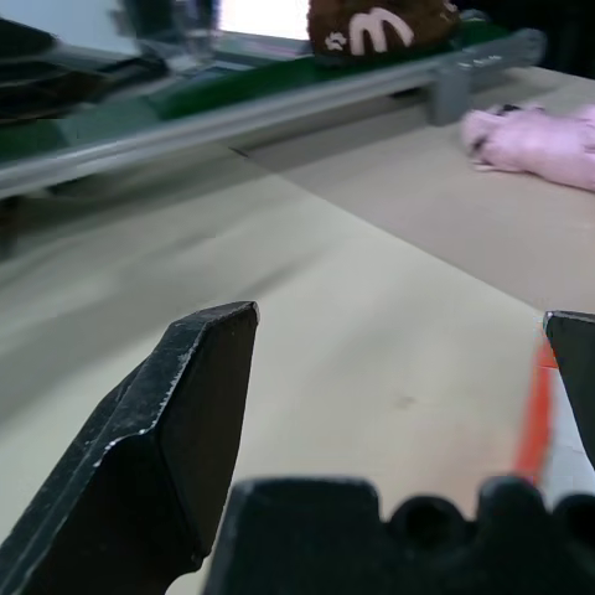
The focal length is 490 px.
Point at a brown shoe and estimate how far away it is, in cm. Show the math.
Position in the image: (351, 31)
Opposite edges: (309, 32), (453, 32)
Size in the image = 453 - 309 = 144 px
True size: about 14.5 cm
Depth = focal length * true size / size in the image = 490 * 14.5 / 144 = 49.3 cm
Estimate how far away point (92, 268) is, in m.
0.37
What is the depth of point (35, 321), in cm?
32.7
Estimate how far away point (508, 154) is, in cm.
42.8
